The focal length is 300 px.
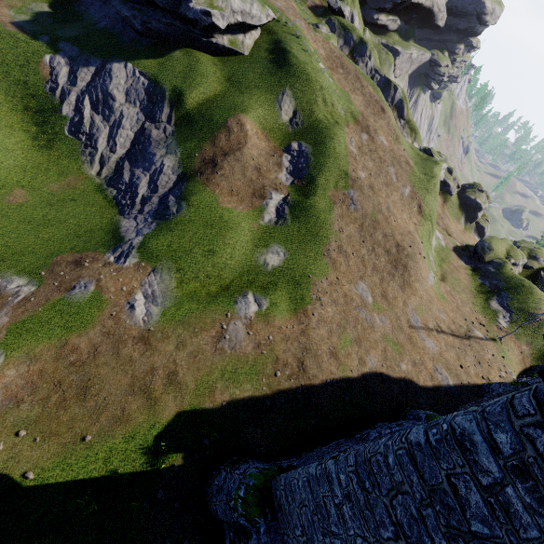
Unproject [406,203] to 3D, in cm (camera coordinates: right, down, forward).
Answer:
(1475, -753, 3223)

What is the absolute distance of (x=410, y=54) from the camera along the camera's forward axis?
6336 centimetres

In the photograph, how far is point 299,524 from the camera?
10.4 m

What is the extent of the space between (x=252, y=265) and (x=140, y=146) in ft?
57.6

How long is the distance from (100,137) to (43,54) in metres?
9.68

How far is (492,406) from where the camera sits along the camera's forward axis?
501 centimetres

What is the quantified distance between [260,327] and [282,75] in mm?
27808

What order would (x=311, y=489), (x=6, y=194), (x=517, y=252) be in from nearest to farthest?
(x=311, y=489) → (x=6, y=194) → (x=517, y=252)

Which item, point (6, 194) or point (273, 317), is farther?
point (6, 194)

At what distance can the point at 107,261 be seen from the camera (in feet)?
70.1

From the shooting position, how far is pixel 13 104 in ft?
92.5

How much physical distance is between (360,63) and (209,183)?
3788cm

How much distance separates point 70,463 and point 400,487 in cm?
1415

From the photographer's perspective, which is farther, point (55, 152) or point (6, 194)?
point (55, 152)

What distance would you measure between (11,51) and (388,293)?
41.7 metres

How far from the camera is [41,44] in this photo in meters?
28.7

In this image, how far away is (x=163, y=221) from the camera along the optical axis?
939 inches

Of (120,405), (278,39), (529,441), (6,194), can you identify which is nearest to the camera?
(529,441)

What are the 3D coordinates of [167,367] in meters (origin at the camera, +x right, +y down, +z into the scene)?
(-5.88, 5.34, 17.01)

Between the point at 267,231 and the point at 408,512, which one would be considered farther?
the point at 267,231

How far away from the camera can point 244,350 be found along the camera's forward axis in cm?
1859

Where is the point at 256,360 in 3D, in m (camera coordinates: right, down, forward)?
(-0.93, 5.39, 18.37)

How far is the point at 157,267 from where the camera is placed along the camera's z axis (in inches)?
846
